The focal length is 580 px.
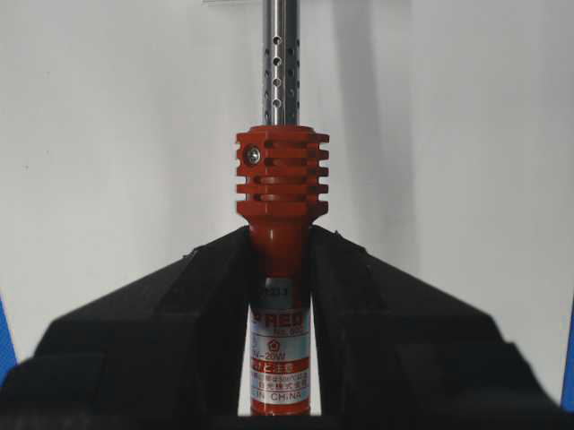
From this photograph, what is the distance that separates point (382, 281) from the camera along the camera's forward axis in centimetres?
10.1

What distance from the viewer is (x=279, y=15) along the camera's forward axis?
15.3 cm

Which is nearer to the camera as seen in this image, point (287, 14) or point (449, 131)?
point (287, 14)

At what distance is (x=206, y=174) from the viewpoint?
0.679ft

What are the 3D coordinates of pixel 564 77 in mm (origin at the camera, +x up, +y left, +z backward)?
(53, -102, -211)

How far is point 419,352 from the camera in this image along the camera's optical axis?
0.07 meters

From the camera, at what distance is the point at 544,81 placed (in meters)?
0.21

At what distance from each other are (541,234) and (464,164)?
4.5 centimetres

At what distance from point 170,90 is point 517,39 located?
123 mm

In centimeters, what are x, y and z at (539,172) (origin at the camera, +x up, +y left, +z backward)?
(1.9, -9.7, -22.1)

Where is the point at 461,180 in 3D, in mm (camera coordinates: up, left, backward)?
(16, -67, -218)

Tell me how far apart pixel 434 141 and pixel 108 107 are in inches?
4.55

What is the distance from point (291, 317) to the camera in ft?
0.49

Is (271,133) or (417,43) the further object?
(417,43)

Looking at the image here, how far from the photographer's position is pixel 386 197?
21.7 centimetres

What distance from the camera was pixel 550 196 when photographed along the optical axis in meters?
0.23

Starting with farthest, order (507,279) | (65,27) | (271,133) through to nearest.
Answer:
(507,279)
(65,27)
(271,133)

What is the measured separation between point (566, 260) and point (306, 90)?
0.413 ft

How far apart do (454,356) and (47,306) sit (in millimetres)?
180

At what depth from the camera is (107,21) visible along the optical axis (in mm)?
189

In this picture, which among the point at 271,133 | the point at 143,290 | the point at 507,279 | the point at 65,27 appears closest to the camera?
the point at 143,290

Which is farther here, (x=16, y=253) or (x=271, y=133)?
(x=16, y=253)
